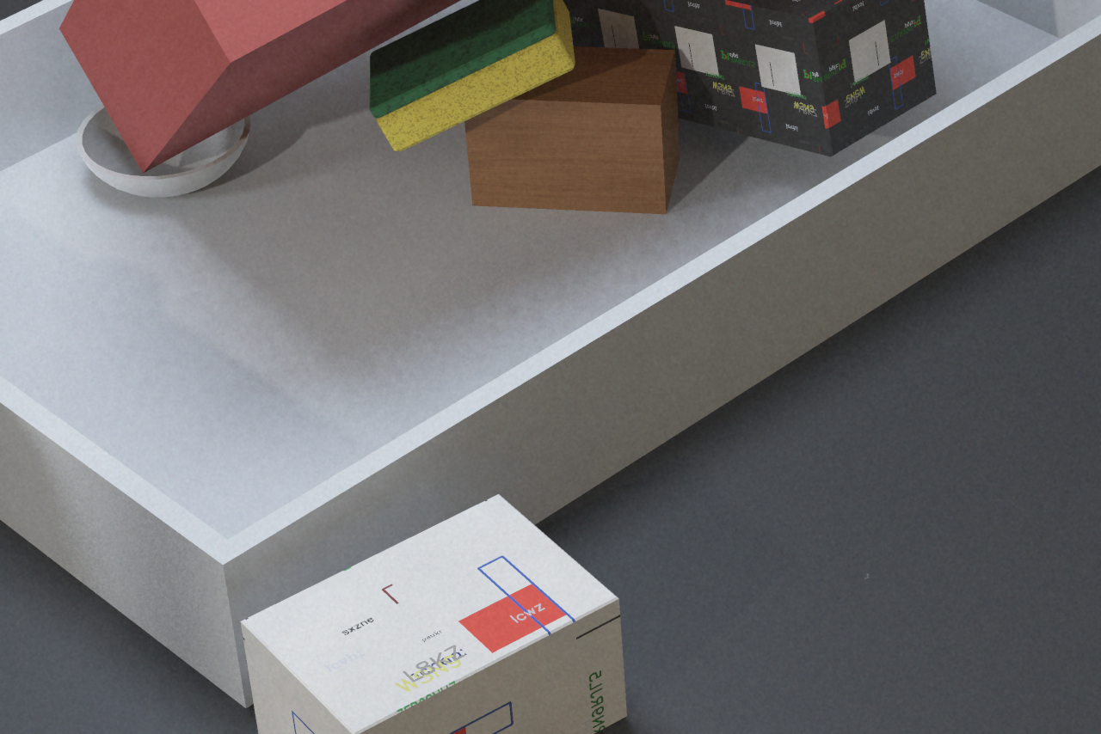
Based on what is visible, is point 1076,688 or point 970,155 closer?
point 1076,688

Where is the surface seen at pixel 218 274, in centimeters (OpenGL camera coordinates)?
(-15.5, 4.3, -155.4)

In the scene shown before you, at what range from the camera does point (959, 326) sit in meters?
1.491

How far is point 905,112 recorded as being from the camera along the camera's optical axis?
155.9cm

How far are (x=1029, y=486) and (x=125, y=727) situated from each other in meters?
0.389

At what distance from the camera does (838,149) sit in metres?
1.532

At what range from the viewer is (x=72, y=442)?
134.2cm

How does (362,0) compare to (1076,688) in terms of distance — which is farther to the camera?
(362,0)

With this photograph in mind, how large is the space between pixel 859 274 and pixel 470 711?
0.339 meters

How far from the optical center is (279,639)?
1.258 metres

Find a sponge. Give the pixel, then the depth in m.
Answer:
(467, 65), 1.511 m

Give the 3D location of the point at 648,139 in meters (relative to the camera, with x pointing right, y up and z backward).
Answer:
(0.046, 0.106, -1.546)

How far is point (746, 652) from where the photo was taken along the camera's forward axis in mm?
1328

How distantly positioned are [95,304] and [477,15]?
0.222 metres

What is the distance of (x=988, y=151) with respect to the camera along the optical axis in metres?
1.515

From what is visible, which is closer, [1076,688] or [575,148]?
[1076,688]

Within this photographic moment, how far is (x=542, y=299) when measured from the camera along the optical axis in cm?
152.2

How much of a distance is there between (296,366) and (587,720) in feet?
0.910
